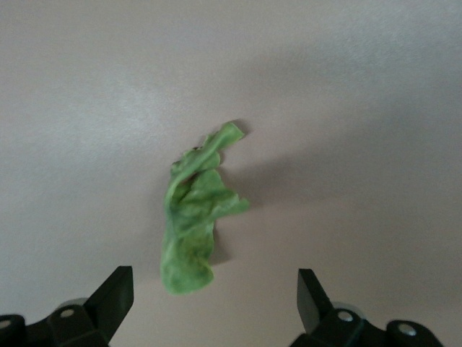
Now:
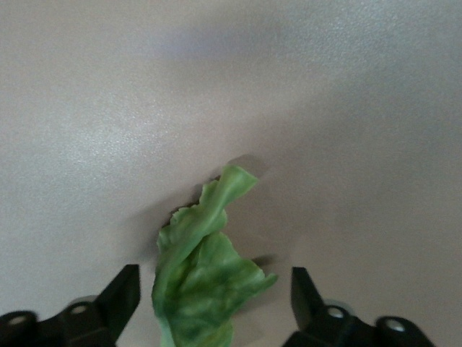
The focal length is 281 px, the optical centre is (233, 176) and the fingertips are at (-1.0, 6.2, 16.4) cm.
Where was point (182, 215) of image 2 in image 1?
[188, 153]
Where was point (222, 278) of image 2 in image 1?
[210, 197]
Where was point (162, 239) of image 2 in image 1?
[172, 169]
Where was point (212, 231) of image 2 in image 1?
[208, 167]
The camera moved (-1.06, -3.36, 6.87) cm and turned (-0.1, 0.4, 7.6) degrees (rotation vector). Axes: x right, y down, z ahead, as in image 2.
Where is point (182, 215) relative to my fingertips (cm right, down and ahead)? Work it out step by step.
Same point in image 1: (188, 153)
Lens distortion: small
With the camera's turn undone = (188, 153) rotated by (0.1, -0.4, -7.6) degrees = (183, 159)
Parallax in y = 159 - 215 = -56 px
Pixels from centre = 159 - 176 = -17 px
Depth = (focal length * move down - pixels from centre * move ahead) / parallax = (281 * (-3.36) - (-17) * 6.87) / (-56) = (-944.16 - (-116.79)) / (-56) = -827.37 / (-56) = 14.8 cm
Right of the camera = (x - centre x) * depth / focal length = (182 - 233) * 14.8 / 281 = -2.7 cm
Down from the camera = (y - centre y) * depth / focal length = (215 - 176) * 14.8 / 281 = 2.1 cm
Offset = (right, down, depth) - fingertips = (-2.7, 2.1, 14.8) - (-1.0, 6.2, 16.4) = (-1.7, -4.1, -1.6) cm
Between the fingers? no
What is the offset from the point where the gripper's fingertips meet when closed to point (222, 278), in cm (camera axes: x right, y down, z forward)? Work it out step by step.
Same point in image 1: (210, 197)
Lens distortion: small
With the camera's turn undone = (210, 197) rotated by (0.1, -0.4, -7.6) degrees = (211, 200)
Parallax in y = 200 - 278 = -78 px
Pixels from centre = 200 - 176 = 24 px
Depth = (focal length * move down - pixels from centre * move ahead) / parallax = (281 * (-3.36) - 24 * 6.87) / (-78) = (-944.16 - 164.88) / (-78) = -1109.04 / (-78) = 14.2 cm
Right of the camera = (x - centre x) * depth / focal length = (222 - 233) * 14.2 / 281 = -0.6 cm
Down from the camera = (y - centre y) * depth / focal length = (278 - 176) * 14.2 / 281 = 5.2 cm
Offset = (right, down, depth) - fingertips = (-0.6, 5.2, 14.2) - (-1.0, 6.2, 16.4) = (0.4, -1.0, -2.2) cm
Between the fingers? maybe
